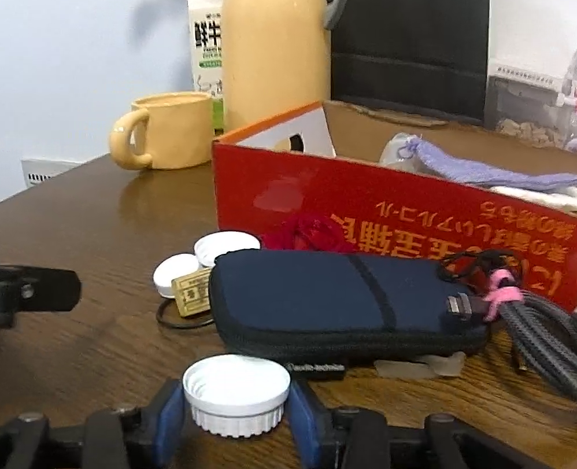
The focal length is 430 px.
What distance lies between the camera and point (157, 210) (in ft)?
1.207

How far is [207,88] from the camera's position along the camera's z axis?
0.622m

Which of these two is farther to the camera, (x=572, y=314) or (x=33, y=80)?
(x=33, y=80)

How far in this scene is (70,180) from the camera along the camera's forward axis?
1.492 ft

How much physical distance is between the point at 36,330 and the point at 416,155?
0.301m

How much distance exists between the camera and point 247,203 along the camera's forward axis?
11.88 inches

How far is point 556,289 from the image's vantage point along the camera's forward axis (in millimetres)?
230

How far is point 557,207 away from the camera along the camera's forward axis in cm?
22.9

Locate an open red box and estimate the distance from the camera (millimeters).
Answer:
[439,224], 249 millimeters

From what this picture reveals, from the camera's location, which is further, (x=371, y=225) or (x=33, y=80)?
(x=33, y=80)

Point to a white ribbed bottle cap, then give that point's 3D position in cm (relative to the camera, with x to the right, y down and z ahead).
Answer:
[236, 401], at (-1.5, 5.0, 12.3)

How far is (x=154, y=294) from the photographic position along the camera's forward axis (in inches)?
9.83

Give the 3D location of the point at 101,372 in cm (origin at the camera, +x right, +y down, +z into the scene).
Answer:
(-9.1, 6.6, 18.7)

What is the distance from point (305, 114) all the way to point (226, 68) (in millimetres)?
150

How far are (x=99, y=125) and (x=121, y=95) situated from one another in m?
0.117

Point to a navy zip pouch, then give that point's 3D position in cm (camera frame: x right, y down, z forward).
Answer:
[346, 299], at (2.6, 2.8, 18.6)

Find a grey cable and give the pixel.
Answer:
(548, 328)

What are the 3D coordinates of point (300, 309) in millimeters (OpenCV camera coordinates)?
(5, 31, 177)

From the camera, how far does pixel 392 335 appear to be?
17.4cm

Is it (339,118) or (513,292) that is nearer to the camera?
(513,292)

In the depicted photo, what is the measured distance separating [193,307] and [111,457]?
160 mm
